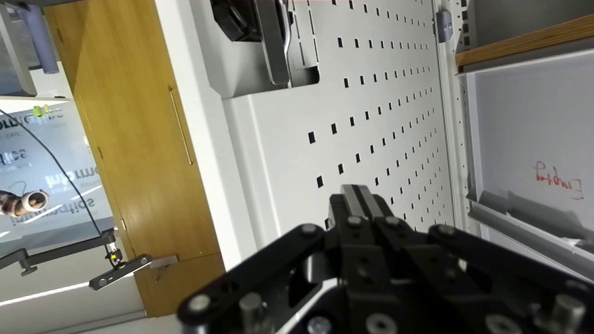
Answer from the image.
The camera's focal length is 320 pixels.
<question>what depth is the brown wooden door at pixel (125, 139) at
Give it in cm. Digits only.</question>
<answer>288.9</answer>
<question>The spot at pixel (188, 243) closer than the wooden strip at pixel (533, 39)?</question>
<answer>no</answer>
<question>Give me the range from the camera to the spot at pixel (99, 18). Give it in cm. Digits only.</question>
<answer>267.9</answer>
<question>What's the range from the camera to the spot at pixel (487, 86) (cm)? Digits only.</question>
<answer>57.9</answer>
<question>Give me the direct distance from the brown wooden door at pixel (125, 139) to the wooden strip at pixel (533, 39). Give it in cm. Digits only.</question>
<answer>305.6</answer>
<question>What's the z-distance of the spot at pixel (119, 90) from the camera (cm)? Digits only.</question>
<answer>280.0</answer>
